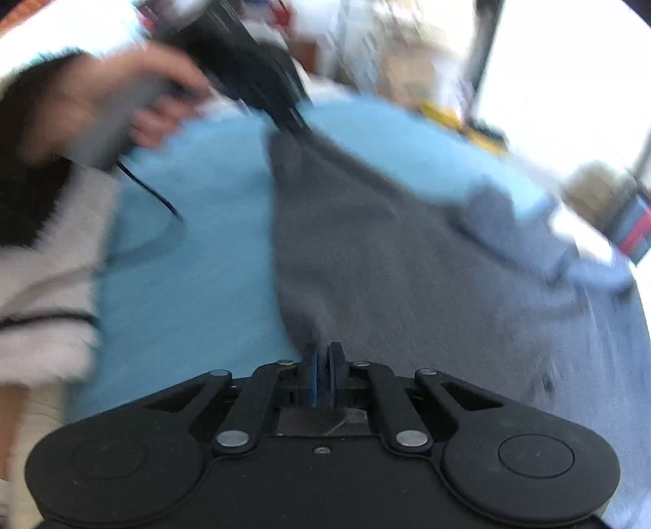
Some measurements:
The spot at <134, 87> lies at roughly 13.7 centimetres from the camera.
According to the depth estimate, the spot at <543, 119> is 116.6 centimetres from the camera.
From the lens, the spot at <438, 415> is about 7.1 centimetres away.
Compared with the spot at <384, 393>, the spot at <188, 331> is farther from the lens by 12.5 centimetres.
